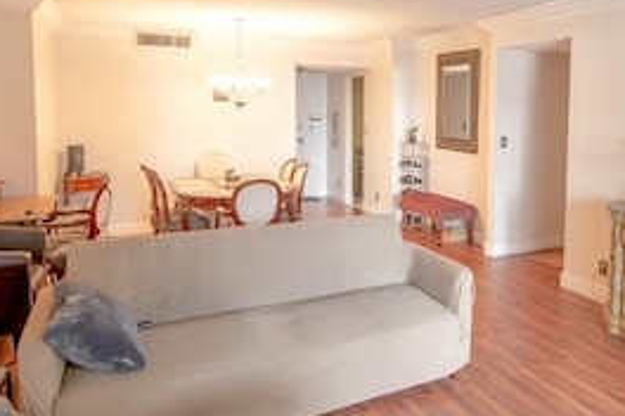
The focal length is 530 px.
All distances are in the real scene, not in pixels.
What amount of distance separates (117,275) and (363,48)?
5.35 m

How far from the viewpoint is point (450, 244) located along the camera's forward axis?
19.3 feet

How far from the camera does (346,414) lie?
9.11 feet

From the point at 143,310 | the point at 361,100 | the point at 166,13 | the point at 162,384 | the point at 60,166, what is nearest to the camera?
the point at 162,384

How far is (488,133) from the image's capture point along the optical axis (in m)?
5.24

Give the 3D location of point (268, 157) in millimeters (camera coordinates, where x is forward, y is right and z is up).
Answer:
(7197, -475, 724)

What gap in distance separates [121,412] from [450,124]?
478cm

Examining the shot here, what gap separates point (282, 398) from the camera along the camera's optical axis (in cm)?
255

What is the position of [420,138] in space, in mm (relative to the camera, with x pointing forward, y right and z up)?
(6710, 1461, 936)

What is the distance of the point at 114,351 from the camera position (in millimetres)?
2401

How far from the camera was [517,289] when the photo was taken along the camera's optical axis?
4.41 m

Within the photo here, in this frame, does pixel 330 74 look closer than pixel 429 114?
No

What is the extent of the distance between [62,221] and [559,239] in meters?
4.87

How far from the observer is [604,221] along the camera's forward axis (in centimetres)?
395

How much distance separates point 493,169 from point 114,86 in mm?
4404

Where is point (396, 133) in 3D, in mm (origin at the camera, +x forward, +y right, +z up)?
(6841, 1173, 1012)

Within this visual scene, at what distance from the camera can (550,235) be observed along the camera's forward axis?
5.63 metres

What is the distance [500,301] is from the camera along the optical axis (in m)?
4.17

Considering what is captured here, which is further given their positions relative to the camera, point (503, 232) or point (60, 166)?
point (60, 166)

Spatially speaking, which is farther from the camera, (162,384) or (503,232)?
(503,232)

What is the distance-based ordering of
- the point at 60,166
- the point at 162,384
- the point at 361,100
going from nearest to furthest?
the point at 162,384 < the point at 60,166 < the point at 361,100

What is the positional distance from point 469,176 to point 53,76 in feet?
15.3

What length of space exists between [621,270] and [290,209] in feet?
10.6
